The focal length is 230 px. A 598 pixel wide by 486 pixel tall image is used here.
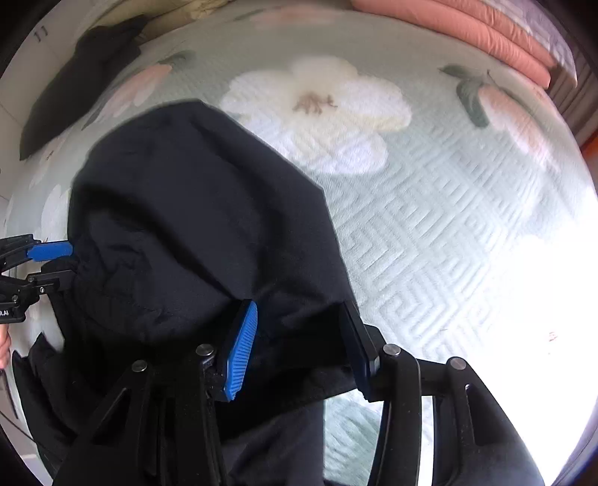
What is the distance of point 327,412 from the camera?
0.139 m

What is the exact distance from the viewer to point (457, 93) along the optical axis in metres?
0.223

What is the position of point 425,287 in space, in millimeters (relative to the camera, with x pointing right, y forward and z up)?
(98, 159, -30)

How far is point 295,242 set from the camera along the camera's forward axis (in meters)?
0.140

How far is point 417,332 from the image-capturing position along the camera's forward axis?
5.93 inches

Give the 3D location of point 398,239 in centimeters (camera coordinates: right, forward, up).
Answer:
(7.9, 17.1, 0.8)

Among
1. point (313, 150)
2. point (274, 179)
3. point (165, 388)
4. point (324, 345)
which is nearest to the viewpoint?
point (165, 388)

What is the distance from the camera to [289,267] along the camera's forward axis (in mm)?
136

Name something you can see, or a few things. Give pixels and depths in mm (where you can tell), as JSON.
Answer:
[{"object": "jacket", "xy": [187, 224]}, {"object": "quilt", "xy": [429, 243], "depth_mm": 168}]

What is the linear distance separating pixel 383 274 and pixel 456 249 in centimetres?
7.5

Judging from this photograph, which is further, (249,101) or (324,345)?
(249,101)

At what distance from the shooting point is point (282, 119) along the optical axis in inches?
8.18

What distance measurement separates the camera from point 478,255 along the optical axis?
16.3 cm

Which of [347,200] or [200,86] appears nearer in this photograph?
[347,200]

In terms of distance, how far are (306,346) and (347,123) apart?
20.3 centimetres

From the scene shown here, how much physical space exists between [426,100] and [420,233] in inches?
7.62

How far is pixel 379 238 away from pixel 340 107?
150 millimetres

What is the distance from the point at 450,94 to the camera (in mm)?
222
